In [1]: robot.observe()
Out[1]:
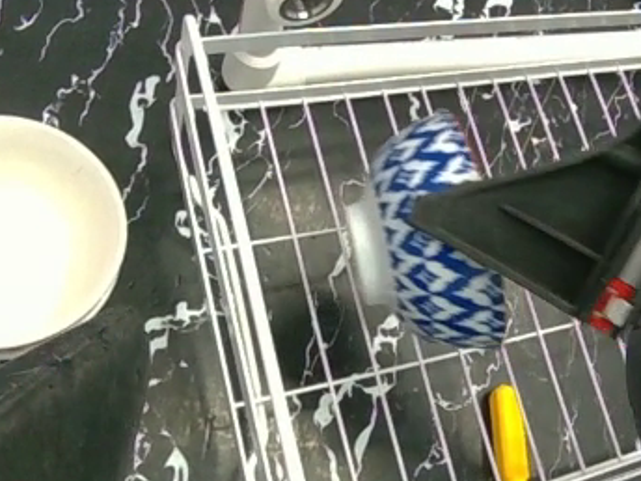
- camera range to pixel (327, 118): 21.2 inches
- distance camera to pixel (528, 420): 18.8 inches
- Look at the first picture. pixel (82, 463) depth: 4.9 inches
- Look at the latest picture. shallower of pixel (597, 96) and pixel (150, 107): pixel (150, 107)
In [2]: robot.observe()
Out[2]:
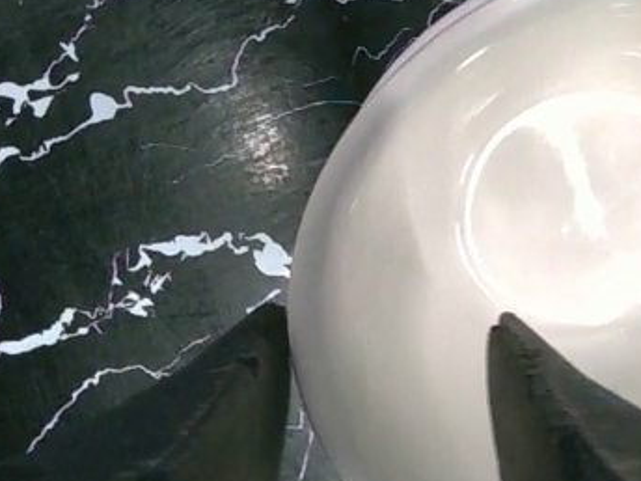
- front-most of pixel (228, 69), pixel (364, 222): pixel (364, 222)
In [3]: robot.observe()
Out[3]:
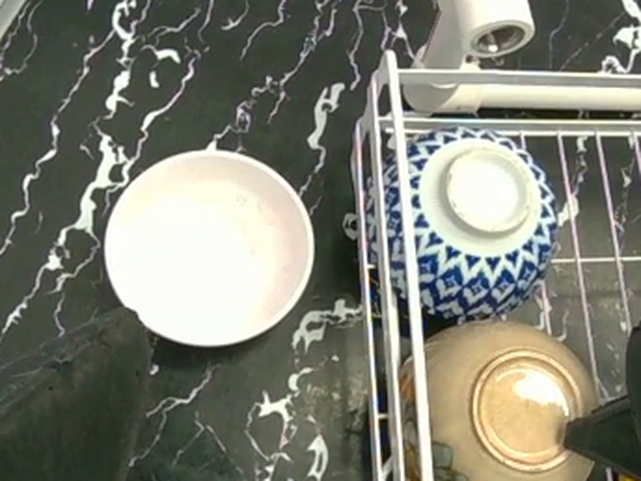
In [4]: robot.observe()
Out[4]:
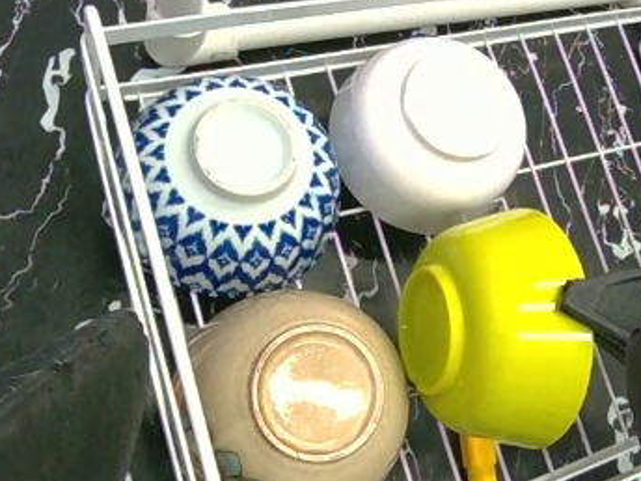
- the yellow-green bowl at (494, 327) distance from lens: 12.9 inches
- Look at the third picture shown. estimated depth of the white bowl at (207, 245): 19.1 inches
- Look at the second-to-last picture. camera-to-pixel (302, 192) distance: 20.3 inches
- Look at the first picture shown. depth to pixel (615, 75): 23.9 inches
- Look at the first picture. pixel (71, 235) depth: 17.2 inches
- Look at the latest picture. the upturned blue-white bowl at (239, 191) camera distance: 14.3 inches
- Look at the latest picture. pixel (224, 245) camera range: 14.7 inches
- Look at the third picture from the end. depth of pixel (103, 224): 8.4 inches
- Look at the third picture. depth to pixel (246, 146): 20.5 inches
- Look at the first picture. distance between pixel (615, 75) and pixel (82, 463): 22.6 inches
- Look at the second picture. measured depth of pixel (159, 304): 8.7 inches
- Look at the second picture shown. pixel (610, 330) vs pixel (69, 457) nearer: pixel (69, 457)
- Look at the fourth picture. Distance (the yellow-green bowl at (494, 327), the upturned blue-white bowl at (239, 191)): 5.0 inches
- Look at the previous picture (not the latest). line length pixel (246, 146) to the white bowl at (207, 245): 3.0 inches
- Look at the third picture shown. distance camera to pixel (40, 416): 4.3 inches
